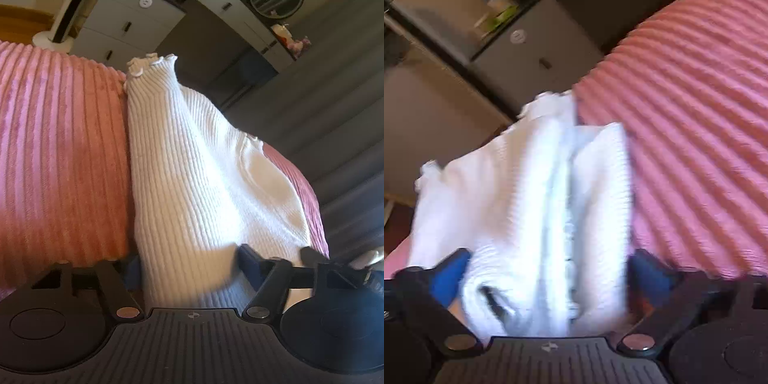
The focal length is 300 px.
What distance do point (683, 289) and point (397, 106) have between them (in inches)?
73.74

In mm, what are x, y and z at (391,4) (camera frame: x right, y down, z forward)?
(-789, -822, 946)

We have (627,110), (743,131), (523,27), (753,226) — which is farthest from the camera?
(523,27)

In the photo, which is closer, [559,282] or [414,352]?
[414,352]

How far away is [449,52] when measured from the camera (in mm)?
1156

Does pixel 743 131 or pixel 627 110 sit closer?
pixel 743 131

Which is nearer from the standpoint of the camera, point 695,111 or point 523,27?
point 695,111

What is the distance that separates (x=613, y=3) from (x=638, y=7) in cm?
14.0

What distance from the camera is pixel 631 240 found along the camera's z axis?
144 millimetres

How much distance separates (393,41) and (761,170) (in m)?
1.759

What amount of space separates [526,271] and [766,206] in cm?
10.0

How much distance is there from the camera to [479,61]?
105.5 centimetres

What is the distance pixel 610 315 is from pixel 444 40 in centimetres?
140.7

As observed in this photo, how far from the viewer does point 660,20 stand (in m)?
0.239

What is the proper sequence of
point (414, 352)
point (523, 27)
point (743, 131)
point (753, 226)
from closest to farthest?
point (414, 352) < point (753, 226) < point (743, 131) < point (523, 27)

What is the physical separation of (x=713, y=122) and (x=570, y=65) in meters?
1.089

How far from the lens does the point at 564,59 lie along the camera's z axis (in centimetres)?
110.8

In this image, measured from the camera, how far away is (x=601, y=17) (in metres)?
1.383

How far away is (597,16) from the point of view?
1.375 metres

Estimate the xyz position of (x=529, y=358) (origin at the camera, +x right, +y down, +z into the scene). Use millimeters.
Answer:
(-9, 34, 54)

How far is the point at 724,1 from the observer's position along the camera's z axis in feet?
0.608

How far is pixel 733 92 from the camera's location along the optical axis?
0.146 metres

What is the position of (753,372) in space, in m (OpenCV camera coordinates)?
(0.035, 0.035, 0.044)
